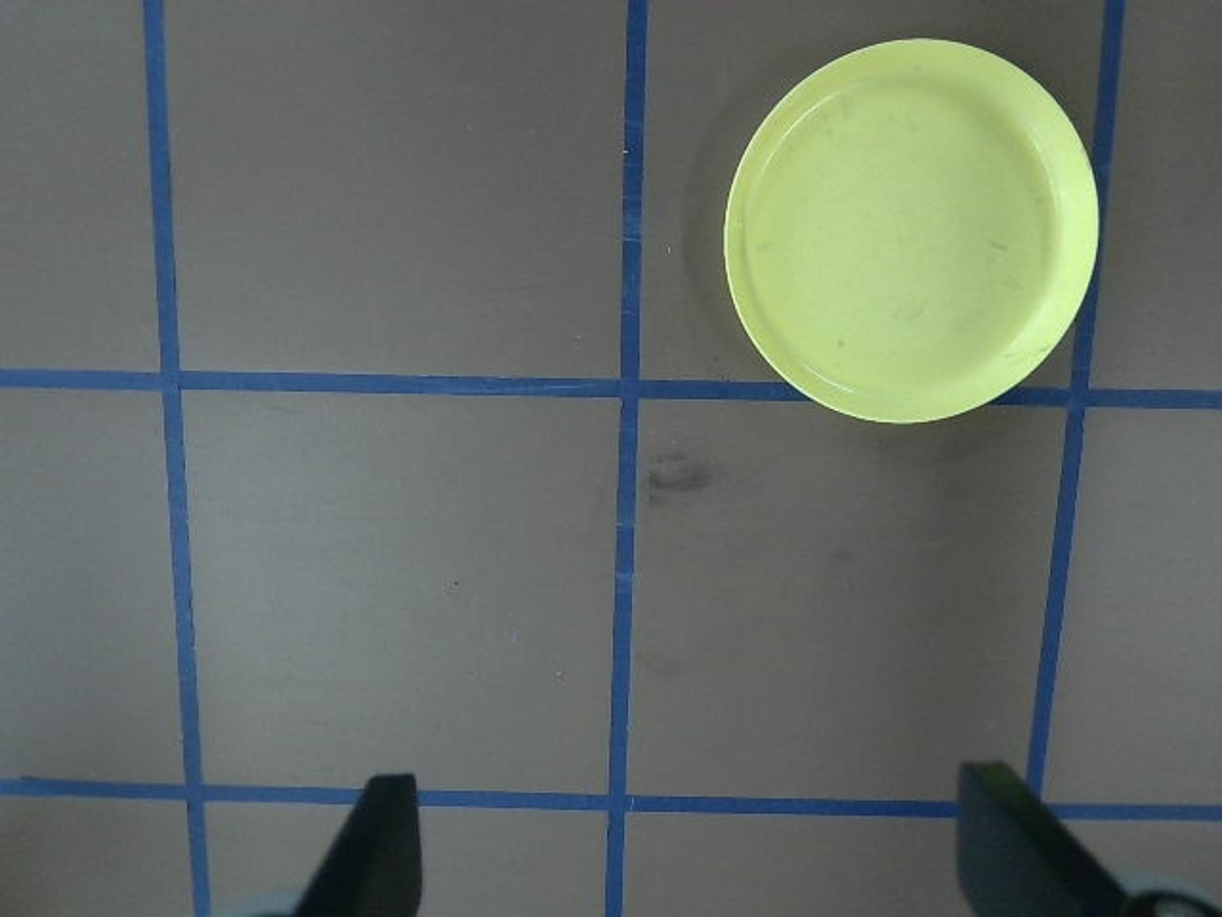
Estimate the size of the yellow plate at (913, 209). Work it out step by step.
Physical span ≈ 18.5 cm
Edge pixels: (910, 41), (910, 421)
Span in the image = 421 - 41 = 380 px
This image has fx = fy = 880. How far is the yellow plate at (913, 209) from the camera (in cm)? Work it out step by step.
Depth = focal length * physical span / span in the image = 880 * 18.5 / 380 = 42.8 cm
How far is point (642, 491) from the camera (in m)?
0.479
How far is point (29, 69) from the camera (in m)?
0.445
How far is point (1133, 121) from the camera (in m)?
0.445
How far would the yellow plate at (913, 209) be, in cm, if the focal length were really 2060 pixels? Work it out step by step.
Depth = focal length * physical span / span in the image = 2060 * 18.5 / 380 = 100.3 cm
